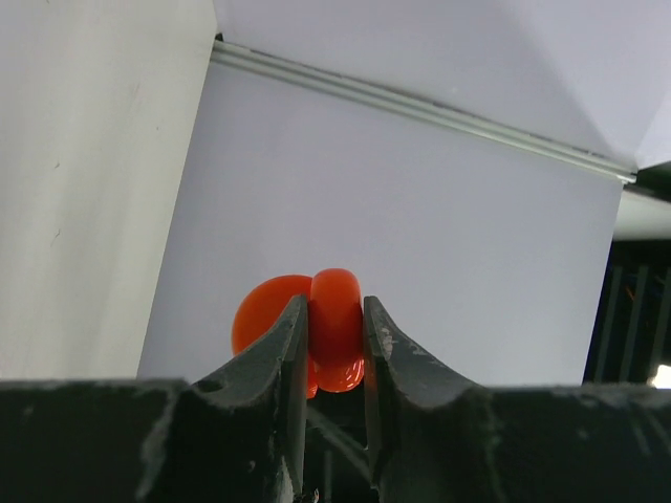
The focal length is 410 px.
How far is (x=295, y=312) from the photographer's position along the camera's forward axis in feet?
0.401

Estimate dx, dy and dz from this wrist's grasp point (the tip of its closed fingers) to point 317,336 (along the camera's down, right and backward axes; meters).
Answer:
(0.010, -0.006, 0.010)

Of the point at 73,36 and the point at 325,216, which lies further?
the point at 325,216

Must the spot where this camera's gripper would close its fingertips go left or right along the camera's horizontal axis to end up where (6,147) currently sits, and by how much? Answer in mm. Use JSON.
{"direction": "left", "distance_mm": 198}

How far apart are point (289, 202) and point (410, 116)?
0.301m

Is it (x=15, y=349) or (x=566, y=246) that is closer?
(x=15, y=349)

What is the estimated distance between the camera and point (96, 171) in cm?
36.6

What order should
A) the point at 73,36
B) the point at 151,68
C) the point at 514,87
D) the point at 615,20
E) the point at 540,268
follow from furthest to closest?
the point at 540,268
the point at 514,87
the point at 615,20
the point at 151,68
the point at 73,36

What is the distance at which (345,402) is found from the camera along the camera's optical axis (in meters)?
0.296

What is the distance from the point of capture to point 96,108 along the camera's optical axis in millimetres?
340

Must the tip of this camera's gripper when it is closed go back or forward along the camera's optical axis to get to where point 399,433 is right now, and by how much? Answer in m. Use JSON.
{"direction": "back", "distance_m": 0.085}

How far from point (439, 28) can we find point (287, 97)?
12.48 inches

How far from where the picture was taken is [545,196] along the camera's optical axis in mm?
879

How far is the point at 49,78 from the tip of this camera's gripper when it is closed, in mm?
261

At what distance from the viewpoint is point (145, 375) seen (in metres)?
0.727

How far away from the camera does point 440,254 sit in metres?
0.831

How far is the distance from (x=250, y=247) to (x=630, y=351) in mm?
1883

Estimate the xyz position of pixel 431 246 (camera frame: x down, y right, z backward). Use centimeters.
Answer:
(-0.8, 18.1, -82.8)

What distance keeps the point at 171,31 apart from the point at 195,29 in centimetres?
10.6

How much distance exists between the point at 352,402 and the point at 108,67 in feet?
1.116

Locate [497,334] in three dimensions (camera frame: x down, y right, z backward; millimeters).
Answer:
(176, 324, -849)

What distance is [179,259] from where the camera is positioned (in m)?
0.742

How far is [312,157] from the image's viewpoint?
0.791 metres

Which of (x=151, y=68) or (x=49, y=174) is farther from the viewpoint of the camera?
(x=151, y=68)

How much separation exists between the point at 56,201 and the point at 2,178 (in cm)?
6.7

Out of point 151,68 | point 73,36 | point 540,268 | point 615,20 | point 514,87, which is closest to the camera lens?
point 73,36

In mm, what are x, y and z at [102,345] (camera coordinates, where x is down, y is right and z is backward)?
(112, -284, -479)
